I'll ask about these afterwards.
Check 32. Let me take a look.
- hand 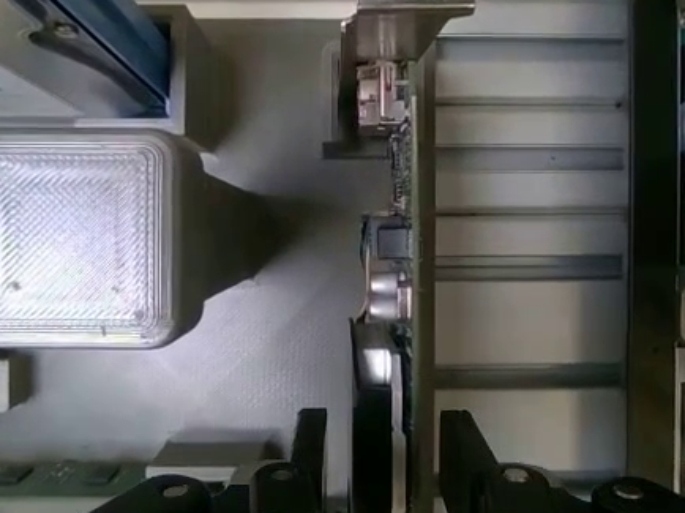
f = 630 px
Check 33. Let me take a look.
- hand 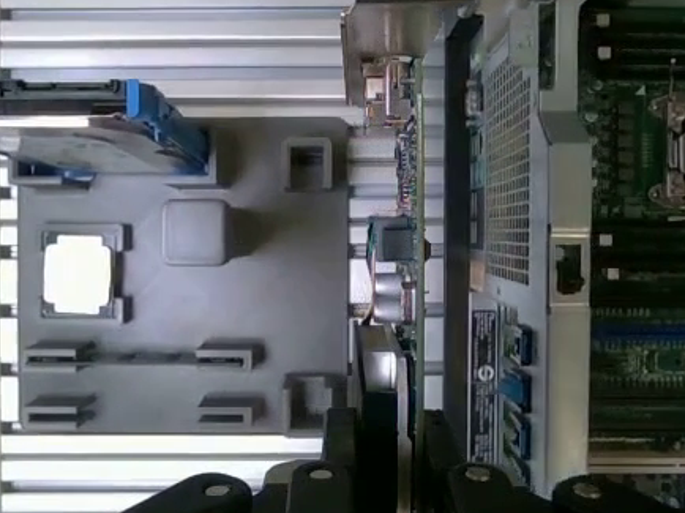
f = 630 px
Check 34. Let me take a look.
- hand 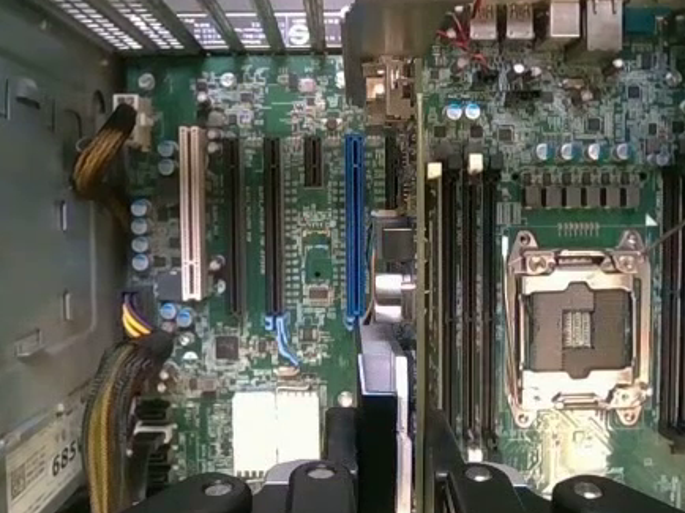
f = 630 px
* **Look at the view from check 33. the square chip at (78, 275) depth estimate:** 0.394 m
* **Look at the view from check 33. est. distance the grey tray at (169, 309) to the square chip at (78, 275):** 0.061 m
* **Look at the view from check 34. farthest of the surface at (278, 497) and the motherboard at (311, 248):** the motherboard at (311, 248)
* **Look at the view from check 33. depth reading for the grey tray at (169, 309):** 0.410 m
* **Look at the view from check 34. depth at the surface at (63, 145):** 0.261 m
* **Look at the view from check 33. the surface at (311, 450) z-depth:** 0.419 m
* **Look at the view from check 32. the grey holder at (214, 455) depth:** 0.208 m
